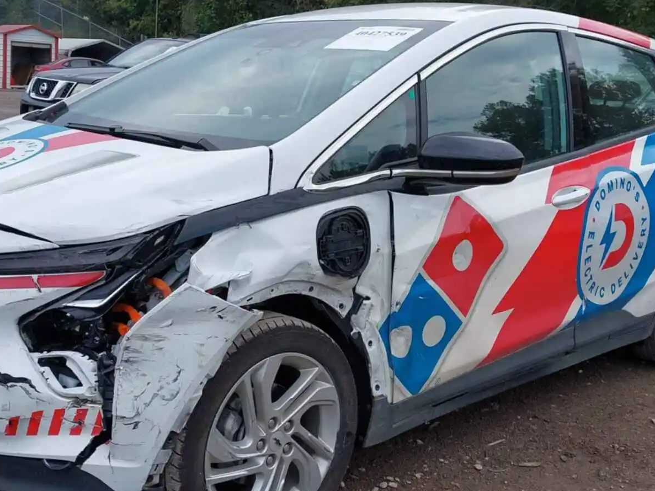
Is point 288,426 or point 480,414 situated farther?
point 480,414

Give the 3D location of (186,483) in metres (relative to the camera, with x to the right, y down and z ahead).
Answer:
(-0.40, 0.67, 2.61)

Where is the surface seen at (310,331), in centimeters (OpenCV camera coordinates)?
(-5, 26, 283)

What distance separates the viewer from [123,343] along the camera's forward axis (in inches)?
96.2

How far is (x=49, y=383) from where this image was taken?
2.44m

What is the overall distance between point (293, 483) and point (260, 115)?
127 centimetres

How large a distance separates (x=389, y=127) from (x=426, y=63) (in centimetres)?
33

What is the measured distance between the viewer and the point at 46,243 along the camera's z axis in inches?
96.9

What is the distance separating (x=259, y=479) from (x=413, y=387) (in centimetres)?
66

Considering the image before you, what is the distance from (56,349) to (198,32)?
124 ft

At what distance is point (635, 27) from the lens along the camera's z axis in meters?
29.1

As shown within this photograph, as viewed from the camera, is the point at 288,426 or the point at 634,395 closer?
the point at 288,426

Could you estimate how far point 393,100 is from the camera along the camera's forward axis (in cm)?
315

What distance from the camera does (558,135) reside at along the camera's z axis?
377cm

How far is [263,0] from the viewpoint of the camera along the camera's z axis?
41092 millimetres

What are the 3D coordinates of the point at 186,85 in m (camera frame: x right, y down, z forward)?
(-0.57, -0.65, 3.68)

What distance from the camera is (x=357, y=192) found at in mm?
2959

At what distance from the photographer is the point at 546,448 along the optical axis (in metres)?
3.85

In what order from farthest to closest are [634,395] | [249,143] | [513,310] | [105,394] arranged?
[634,395] → [513,310] → [249,143] → [105,394]

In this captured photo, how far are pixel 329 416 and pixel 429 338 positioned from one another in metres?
0.47

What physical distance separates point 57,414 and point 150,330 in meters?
0.34

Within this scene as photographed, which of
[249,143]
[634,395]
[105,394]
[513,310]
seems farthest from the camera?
[634,395]

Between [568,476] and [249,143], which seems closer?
[249,143]
